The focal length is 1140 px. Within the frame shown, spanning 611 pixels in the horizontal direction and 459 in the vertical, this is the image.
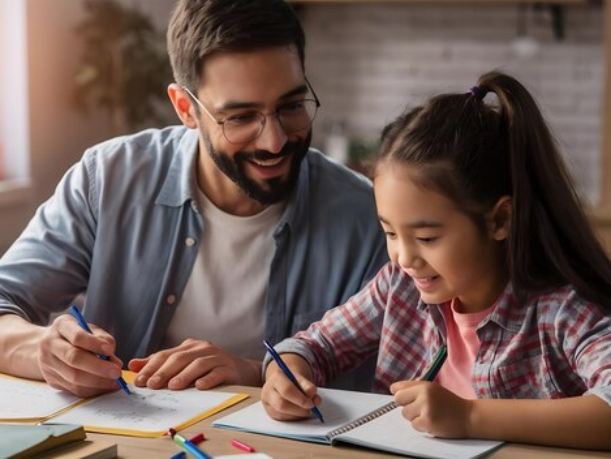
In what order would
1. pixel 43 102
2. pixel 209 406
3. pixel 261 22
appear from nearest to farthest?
1. pixel 209 406
2. pixel 261 22
3. pixel 43 102

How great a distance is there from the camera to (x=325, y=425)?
4.97 ft

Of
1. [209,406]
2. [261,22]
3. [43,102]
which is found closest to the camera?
[209,406]

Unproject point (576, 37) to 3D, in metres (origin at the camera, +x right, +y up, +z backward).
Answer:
(1.01, 0.71, -4.26)

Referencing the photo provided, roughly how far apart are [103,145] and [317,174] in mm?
428

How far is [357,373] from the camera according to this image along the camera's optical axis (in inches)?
82.6

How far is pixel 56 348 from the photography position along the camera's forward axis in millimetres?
1676

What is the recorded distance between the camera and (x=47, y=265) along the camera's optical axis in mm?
2121

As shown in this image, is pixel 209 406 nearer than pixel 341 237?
Yes

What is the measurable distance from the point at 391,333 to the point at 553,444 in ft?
1.48

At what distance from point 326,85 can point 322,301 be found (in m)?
2.50

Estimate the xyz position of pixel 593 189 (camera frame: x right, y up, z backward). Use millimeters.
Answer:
(1078, 149, -4292)

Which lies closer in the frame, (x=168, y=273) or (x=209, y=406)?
(x=209, y=406)

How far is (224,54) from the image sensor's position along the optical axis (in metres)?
2.05

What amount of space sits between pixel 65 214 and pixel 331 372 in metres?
0.64

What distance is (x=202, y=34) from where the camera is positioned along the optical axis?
207 cm

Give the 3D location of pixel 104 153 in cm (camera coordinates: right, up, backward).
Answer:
(-39, 15, -222)

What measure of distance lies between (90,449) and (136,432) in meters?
0.09

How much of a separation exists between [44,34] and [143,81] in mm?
396

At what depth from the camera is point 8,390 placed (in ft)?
5.66

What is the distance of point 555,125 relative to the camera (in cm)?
432

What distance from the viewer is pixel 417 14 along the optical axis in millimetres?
4404

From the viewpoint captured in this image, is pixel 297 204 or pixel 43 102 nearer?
pixel 297 204
